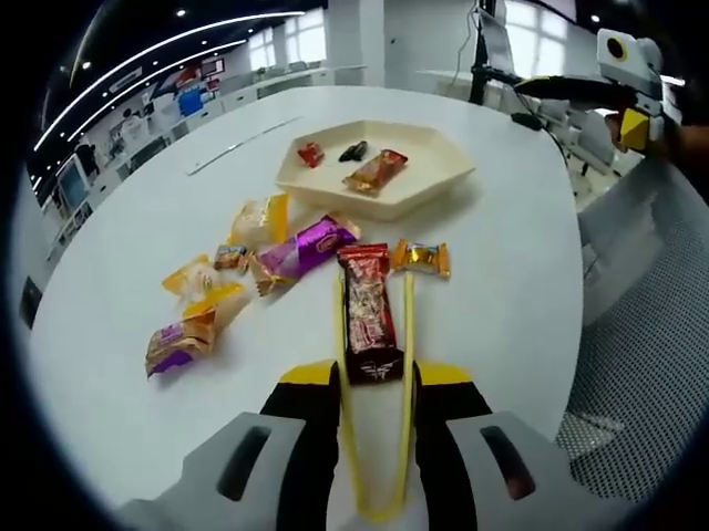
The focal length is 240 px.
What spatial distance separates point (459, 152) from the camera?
0.761 ft

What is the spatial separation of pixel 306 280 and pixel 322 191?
0.07m

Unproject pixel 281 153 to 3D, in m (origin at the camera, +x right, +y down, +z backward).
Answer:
(-0.140, -0.169, -0.318)

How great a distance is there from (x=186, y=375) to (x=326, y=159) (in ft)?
0.92

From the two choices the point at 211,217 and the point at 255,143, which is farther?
the point at 255,143

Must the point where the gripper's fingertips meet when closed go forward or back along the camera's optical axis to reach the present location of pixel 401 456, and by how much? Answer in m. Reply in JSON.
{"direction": "back", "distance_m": 0.037}

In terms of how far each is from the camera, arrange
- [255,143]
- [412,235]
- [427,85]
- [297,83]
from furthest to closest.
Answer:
[427,85]
[297,83]
[255,143]
[412,235]

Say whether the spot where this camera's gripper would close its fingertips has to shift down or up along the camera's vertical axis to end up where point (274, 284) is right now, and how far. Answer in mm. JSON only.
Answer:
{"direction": "up", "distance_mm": 35}

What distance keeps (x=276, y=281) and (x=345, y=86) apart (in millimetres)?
975

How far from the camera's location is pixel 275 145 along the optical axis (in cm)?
34.5

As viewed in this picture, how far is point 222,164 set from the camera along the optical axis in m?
0.32

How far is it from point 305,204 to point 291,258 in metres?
0.09

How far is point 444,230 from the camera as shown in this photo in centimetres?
19.4

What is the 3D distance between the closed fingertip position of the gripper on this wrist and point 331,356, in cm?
2.2

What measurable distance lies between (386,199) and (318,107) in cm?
48.4

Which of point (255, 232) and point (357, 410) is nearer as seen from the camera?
point (357, 410)

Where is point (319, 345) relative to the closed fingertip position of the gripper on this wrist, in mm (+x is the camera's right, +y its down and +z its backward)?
(-29, 1, -9)

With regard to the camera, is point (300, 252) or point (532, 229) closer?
point (300, 252)

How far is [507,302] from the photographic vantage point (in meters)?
0.15

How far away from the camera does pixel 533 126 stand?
1.496ft

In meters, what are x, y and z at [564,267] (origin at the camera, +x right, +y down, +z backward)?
(0.180, 0.005, -0.164)

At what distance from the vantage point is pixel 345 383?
0.11 metres

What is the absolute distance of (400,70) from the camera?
3451mm

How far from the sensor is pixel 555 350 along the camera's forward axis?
0.391ft

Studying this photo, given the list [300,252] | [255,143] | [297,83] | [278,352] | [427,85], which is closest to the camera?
[278,352]

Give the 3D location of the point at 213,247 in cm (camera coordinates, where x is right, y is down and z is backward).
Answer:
(-15.5, -1.4, -19.1)

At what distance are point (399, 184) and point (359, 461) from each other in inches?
9.41
